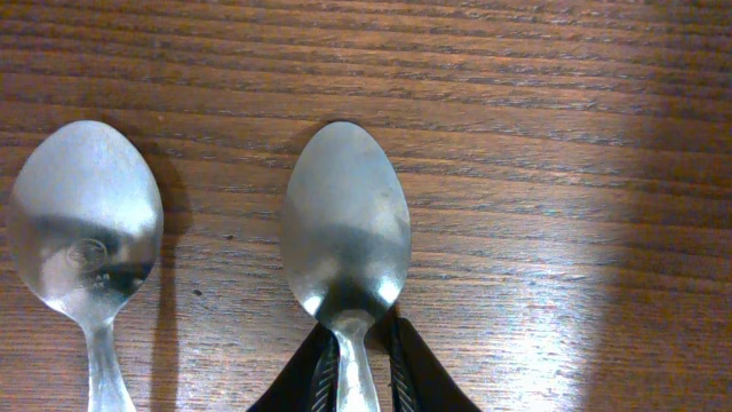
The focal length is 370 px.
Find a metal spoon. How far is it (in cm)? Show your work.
Pixel: (347, 239)
Edge pixels: (284, 267), (406, 267)
Span in the image = 406 − 284 = 122 px
Real span ≈ 2.9 cm
Depth = focal length × real span / span in the image = 370 × 2.9 / 122 = 8.8 cm
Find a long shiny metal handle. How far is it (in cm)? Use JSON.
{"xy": [108, 377], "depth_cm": 8.3}
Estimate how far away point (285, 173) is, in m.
0.087
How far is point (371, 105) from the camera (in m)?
0.083
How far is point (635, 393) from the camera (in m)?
0.101
